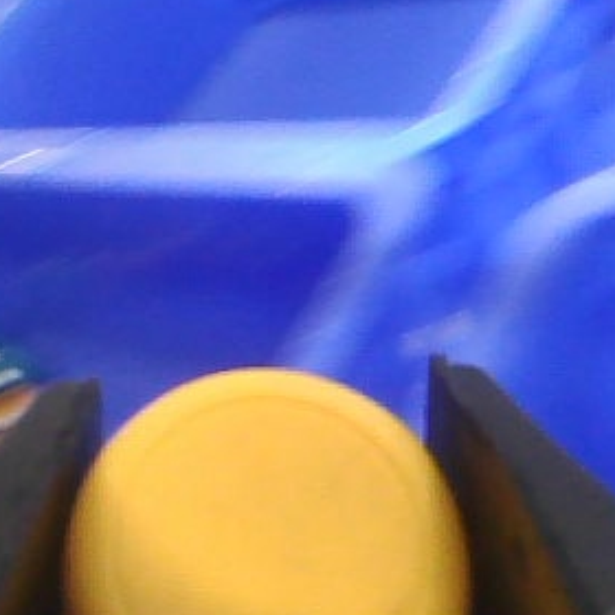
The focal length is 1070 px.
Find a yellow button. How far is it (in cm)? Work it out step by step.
Pixel: (266, 558)
Edge pixels: (71, 540), (462, 540)
Size in pixels = 462 − 71 = 391 px
Real size ≈ 3.4 cm
Depth = focal length × real size ÷ size in pixels = 1070 × 3.4 ÷ 391 = 9.3 cm
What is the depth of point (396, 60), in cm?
65.0
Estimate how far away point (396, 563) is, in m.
0.09
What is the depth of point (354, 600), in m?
0.09
